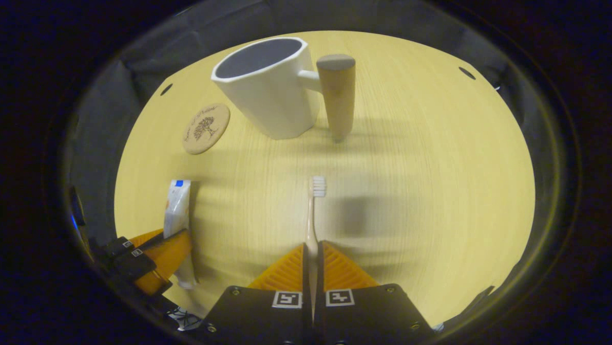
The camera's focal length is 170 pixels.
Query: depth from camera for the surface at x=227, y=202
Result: About 0.172 m.
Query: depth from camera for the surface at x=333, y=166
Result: About 0.169 m.
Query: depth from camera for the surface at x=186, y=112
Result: About 0.237 m.
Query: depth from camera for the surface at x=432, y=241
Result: About 0.129 m.
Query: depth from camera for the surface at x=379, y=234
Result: About 0.142 m.
